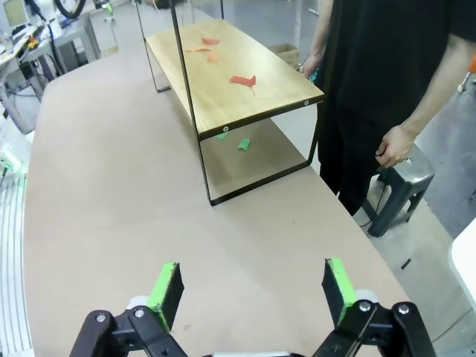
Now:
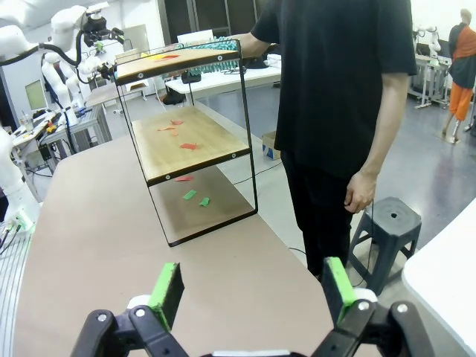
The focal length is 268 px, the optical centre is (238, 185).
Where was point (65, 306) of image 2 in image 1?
[88, 292]
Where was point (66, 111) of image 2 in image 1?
[50, 24]
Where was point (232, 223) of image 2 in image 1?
[283, 176]
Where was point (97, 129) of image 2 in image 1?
[85, 40]
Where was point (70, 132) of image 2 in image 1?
[54, 45]
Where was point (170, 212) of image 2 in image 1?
[203, 155]
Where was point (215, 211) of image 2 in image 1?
[260, 159]
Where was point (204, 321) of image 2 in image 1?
[271, 307]
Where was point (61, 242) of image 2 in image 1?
[64, 197]
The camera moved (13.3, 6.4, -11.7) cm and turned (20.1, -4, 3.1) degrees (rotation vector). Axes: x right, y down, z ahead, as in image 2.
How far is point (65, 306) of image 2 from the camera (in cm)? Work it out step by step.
Match in image 1: (88, 292)
Lens distortion: too large to triangulate
Depth ≈ 41.2 cm
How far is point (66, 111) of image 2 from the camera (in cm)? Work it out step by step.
Match in image 1: (50, 24)
Lens distortion: too large to triangulate
Depth ≈ 202.8 cm
